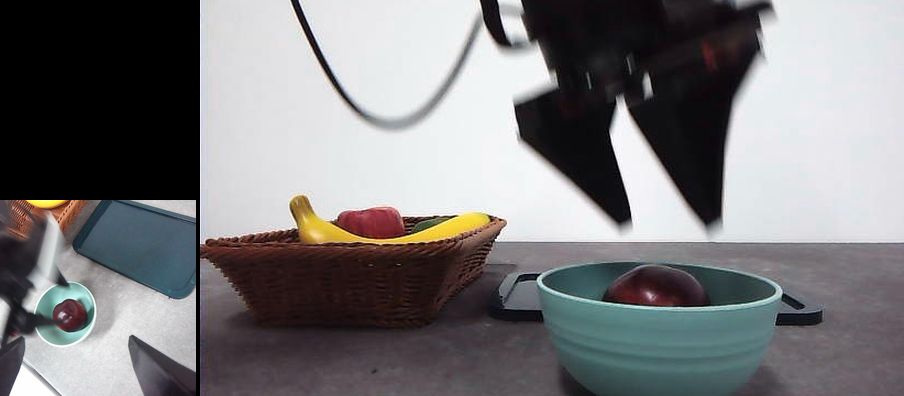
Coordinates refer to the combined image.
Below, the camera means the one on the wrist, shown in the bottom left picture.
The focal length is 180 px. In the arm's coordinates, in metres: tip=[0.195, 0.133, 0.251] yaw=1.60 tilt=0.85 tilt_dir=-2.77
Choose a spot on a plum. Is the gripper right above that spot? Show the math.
Plum: pixel (70, 315)
Spot straight below the gripper: (123, 364)
Gap right in the image ≈ -0.075 m
Gap up in the image ≈ 0.076 m
Image right, in the arm's axes = (cos(yaw), sin(yaw)) = (cos(1.60), sin(1.60)) = (-0.029, 1.000)
Image up, in the arm's axes = (-sin(yaw), cos(yaw)) = (-1.000, -0.029)
Move = gap right × image right + gap up × image up = -0.075 × (-0.029, 1.000) + 0.076 × (-1.000, -0.029) = (-0.074, -0.077) m
New position = tip + move = (0.195, 0.133) + (-0.074, -0.077) = (0.121, 0.056) m
Distance to move = √((-0.074)² + (-0.077)²) = 0.107 m
Lined up (within 0.02 m)? 0.107 ≥ 0.02, so no
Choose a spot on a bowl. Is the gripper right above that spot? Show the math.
Bowl: pixel (45, 335)
Spot straight below the gripper: (123, 364)
Gap right in the image ≈ -0.130 m
Gap up in the image ≈ 0.049 m
Image right, in the arm's axes = (cos(yaw), sin(yaw)) = (cos(1.60), sin(1.60)) = (-0.029, 1.000)
Image up, in the arm's axes = (-sin(yaw), cos(yaw)) = (-1.000, -0.029)
Move = gap right × image right + gap up × image up = -0.130 × (-0.029, 1.000) + 0.049 × (-1.000, -0.029) = (-0.045, -0.131) m
New position = tip + move = (0.195, 0.133) + (-0.045, -0.131) = (0.150, 0.002) m
Distance to move = √((-0.045)² + (-0.131)²) = 0.139 m
Lined up (within 0.02 m)? 0.139 ≥ 0.02, so no
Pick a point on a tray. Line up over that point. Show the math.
Tray: pixel (147, 245)
Spot straight below the gripper: (123, 364)
Gap right in the image ≈ 0.070 m
Gap up in the image ≈ 0.226 m
Image right, in the arm's axes = (cos(yaw), sin(yaw)) = (cos(1.60), sin(1.60)) = (-0.029, 1.000)
Image up, in the arm's axes = (-sin(yaw), cos(yaw)) = (-1.000, -0.029)
Move = gap right × image right + gap up × image up = 0.070 × (-0.029, 1.000) + 0.226 × (-1.000, -0.029) = (-0.228, 0.063) m
New position = tip + move = (0.195, 0.133) + (-0.228, 0.063) = (-0.033, 0.196) m
Distance to move = √((-0.228)² + 0.063²) = 0.237 m
Lined up to begin with (within 0.02 m)? 0.237 ≥ 0.02, so no
